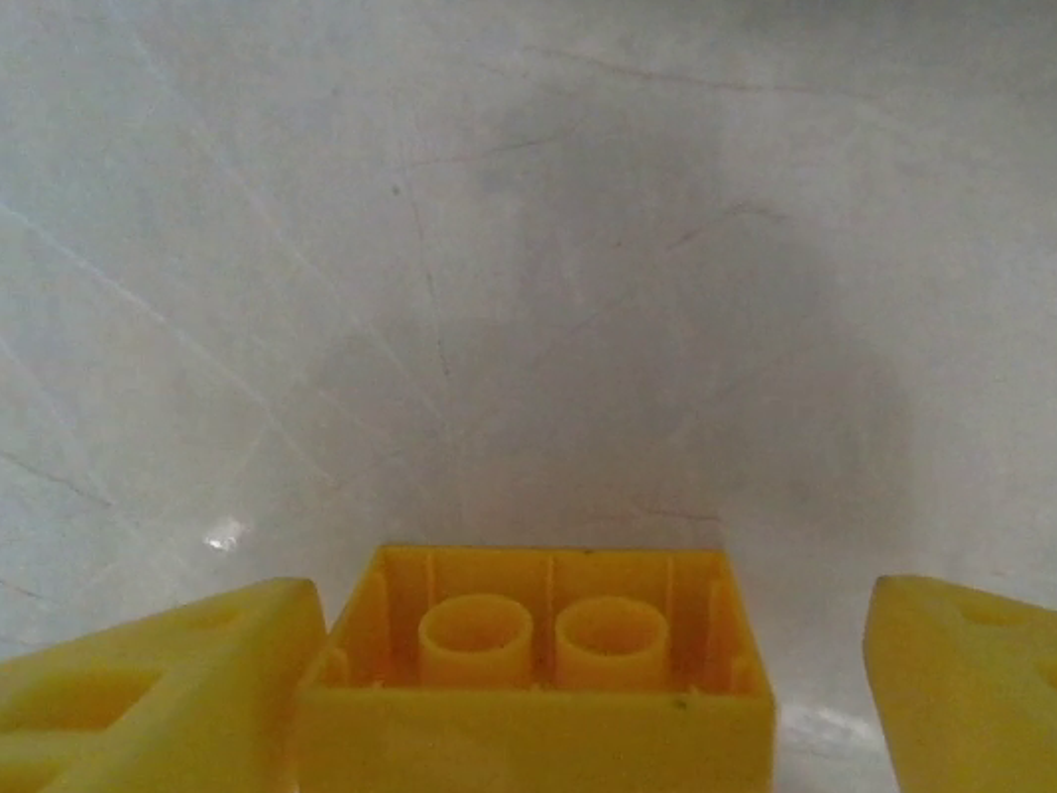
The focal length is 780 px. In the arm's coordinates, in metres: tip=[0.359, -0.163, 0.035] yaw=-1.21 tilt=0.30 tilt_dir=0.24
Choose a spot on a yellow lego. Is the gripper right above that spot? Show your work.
Yellow lego: pixel (476, 671)
Going straight down, the gripper lands at: (594, 620)
Gap right in the image ≈ -0.013 m
Gap up in the image ≈ -0.001 m
Image right, in the arm's axes = (cos(yaw), sin(yaw)) = (cos(-1.21), sin(-1.21)) = (0.353, -0.936)
Image up, in the arm's axes = (-sin(yaw), cos(yaw)) = (0.936, 0.353)
Move = gap right · image right + gap up · image up = -0.013 · (0.353, -0.936) + (-0.001) · (0.936, 0.353) = (-0.006, 0.012) m
Target = tip + move = (0.359, -0.163) + (-0.006, 0.012) = (0.353, -0.151) m
Length of the move = √((-0.006)² + 0.012²) = 0.013 m
Lined up (within 0.02 m)? 0.013 < 0.02, so yes
